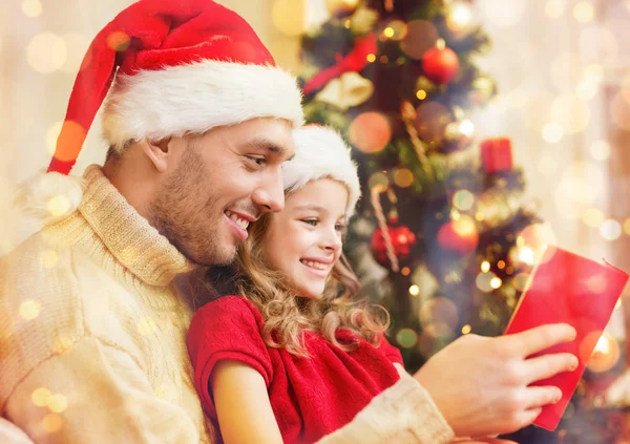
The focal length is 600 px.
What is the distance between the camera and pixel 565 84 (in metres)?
1.16

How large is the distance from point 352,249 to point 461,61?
1.36 ft

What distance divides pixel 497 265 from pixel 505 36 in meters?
0.46

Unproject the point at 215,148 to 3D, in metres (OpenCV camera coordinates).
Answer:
(-0.14, -0.10, 0.84)

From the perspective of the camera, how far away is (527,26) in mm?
1170

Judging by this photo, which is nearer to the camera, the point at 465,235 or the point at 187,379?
the point at 187,379

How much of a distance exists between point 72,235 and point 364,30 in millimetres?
645

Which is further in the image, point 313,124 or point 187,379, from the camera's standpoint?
point 313,124

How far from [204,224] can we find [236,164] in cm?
10

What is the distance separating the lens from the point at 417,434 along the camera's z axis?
2.42 ft

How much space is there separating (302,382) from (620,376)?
859 mm

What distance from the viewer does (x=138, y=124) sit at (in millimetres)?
843

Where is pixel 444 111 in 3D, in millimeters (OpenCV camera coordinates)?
(245, -208, 1125)

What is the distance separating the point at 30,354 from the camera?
2.34 ft

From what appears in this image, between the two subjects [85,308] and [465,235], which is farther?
[465,235]

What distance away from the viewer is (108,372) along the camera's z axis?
0.72m

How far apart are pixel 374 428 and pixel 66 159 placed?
1.83ft

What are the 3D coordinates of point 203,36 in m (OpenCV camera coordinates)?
(-0.16, -0.27, 0.87)

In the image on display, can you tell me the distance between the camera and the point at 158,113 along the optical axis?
840 millimetres

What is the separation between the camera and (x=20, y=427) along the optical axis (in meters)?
0.71

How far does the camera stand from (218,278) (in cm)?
94

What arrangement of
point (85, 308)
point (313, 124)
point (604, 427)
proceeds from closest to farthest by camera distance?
point (85, 308)
point (313, 124)
point (604, 427)

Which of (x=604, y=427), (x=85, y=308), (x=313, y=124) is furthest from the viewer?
(x=604, y=427)
